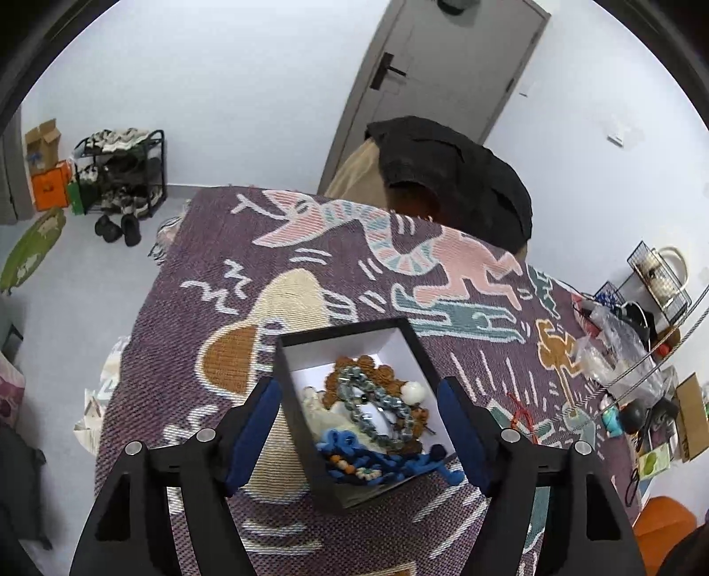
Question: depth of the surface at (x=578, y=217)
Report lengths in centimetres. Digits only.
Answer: 81.6

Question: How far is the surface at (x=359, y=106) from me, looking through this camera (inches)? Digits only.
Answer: 46.4

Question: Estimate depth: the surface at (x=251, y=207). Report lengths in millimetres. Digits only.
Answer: 316

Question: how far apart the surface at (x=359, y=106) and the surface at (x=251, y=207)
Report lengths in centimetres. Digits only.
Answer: 129.6

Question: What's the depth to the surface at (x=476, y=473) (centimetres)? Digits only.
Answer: 6.8

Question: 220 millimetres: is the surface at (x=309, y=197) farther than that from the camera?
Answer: Yes

